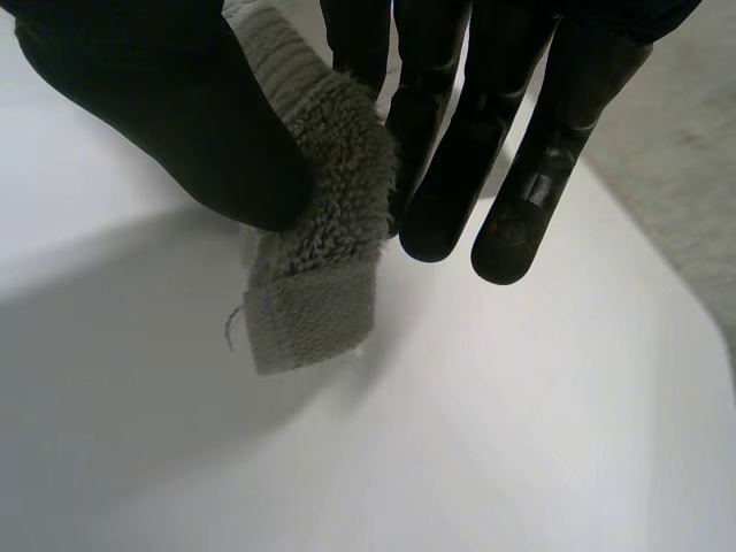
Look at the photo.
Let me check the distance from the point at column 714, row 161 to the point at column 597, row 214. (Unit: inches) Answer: 6.0 in
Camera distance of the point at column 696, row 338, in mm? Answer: 551 mm
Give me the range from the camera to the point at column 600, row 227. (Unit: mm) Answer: 550 mm
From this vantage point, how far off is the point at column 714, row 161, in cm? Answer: 54.8 cm
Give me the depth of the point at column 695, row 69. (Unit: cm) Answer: 52.7 cm
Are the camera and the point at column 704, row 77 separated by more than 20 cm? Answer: Yes
